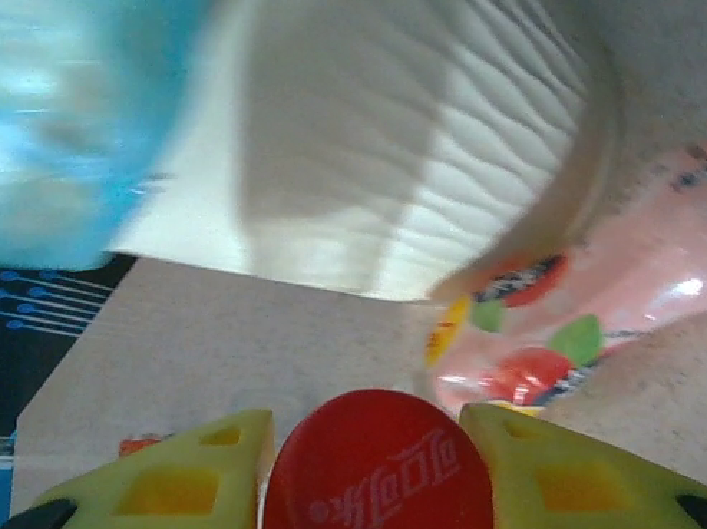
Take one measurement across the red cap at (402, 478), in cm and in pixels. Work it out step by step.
Physical size ≈ 3.0 cm
Endpoints: (270, 478), (489, 478)
Size in pixels = 489 - 270 = 219 px
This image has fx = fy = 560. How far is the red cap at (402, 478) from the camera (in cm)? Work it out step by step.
Distance = focal length · physical size / size in pixels = 560 · 3.0 / 219 = 7.7 cm
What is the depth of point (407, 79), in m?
0.186
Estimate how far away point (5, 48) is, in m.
0.113
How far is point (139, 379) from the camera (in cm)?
63.7
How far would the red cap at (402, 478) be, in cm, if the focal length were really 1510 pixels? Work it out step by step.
Distance = focal length · physical size / size in pixels = 1510 · 3.0 / 219 = 20.7 cm
